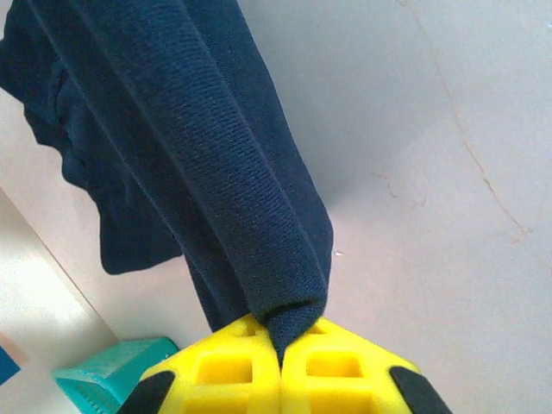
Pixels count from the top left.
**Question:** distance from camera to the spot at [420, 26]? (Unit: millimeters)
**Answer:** approx. 163 millimeters

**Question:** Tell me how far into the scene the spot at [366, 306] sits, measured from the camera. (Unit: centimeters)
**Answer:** approx. 27.0 centimeters

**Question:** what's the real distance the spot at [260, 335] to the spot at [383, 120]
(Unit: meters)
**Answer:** approx. 0.154 meters

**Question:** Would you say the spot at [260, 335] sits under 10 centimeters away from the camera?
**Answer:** yes

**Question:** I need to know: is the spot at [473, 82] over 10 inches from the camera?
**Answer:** no

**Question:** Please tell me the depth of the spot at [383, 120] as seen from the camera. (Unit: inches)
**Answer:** approx. 7.6 inches

